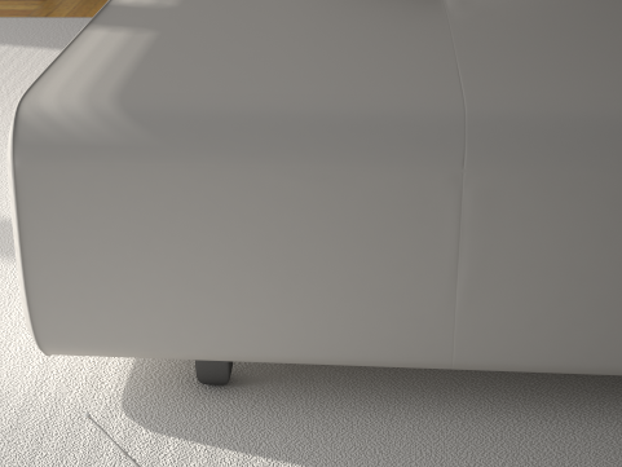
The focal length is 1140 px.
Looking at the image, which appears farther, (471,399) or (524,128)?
(471,399)

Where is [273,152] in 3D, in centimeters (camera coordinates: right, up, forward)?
(-6, 12, 167)

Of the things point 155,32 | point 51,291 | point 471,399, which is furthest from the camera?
point 155,32

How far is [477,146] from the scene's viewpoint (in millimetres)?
1656

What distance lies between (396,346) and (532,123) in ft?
1.32

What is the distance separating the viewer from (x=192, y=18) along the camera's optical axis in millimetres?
2154

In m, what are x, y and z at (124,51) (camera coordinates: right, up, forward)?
(-0.32, 0.31, 1.96)

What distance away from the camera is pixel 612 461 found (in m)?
1.76

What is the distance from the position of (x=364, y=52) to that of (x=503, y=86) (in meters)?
0.28

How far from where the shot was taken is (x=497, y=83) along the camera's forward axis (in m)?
1.77

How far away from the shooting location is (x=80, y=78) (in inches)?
71.4

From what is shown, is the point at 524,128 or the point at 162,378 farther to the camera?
the point at 162,378

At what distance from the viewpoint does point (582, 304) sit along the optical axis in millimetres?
1738

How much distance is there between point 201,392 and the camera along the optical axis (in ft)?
6.33

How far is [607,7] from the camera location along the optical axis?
7.22ft

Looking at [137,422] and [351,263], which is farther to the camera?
[137,422]

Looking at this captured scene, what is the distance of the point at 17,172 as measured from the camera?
67.0 inches

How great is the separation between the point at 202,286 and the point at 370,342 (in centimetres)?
28

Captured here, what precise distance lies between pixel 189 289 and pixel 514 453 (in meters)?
0.56

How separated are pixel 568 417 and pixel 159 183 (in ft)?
2.49

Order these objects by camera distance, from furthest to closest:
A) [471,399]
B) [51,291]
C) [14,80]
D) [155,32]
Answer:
1. [14,80]
2. [155,32]
3. [471,399]
4. [51,291]

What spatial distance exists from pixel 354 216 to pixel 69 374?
624mm

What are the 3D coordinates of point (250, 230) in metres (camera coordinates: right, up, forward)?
(-0.09, 0.00, 1.72)
